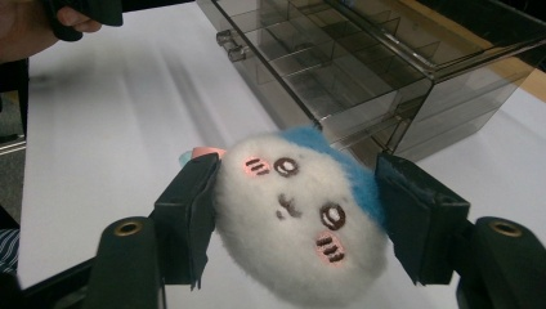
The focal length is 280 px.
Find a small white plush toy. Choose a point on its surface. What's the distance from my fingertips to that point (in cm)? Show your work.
Where the fingertips would meet: at (294, 170), depth ~ 11.2 cm
Small white plush toy: at (298, 209), depth ~ 8.3 cm
Ahead = object depth - fingertip depth = 8.3 - 11.2 = -2.9 cm
Right of the fingertips ~ -0.1 cm
Down from the fingertips ~ 1.0 cm
Distance = sqrt(ahead**2 + right**2 + down**2) = sqrt((-2.9)**2 + (-0.1)**2 + 1.0**2) = 3.1 cm
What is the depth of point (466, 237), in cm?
6.6
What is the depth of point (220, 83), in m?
0.315
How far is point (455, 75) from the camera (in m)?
0.164
